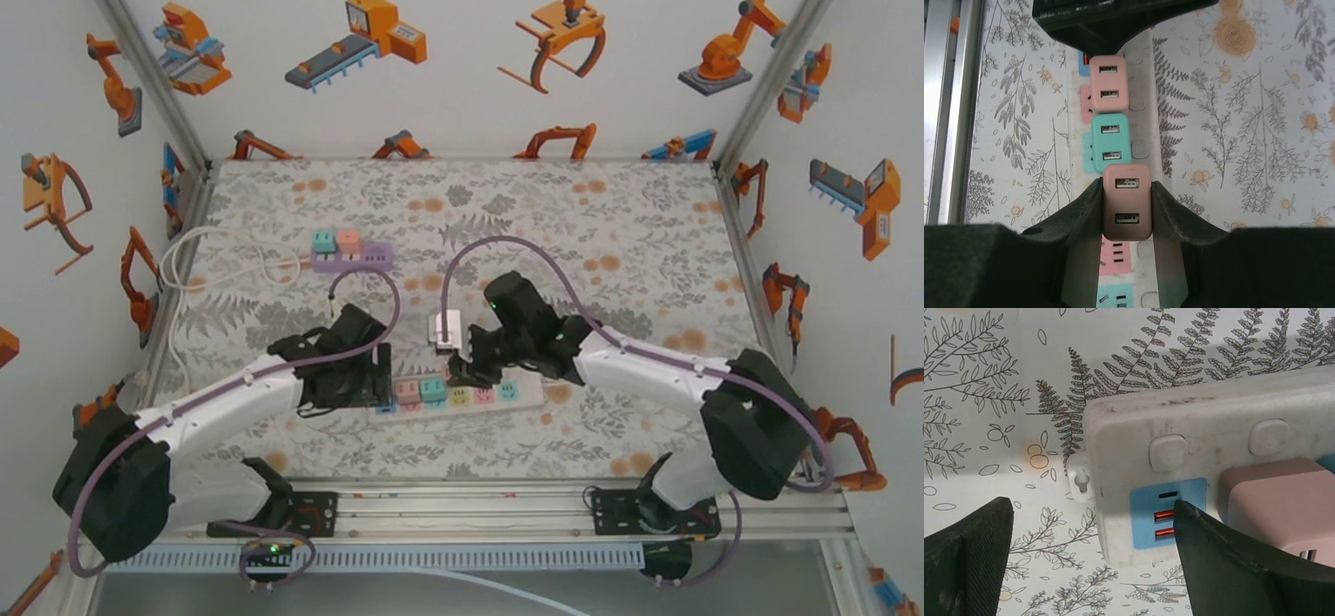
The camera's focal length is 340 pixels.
[request] What distance along the pointing axis separates the jaws from the power strip at 1205,418? Report lengths in centimeters.
[reply] 1.6 cm forward.
[request] Compute the lateral displacement of the power strip at 1205,418 from the center of the fingertips. Report lengths in centimeters.
[reply] Around 4.4 cm to the right.
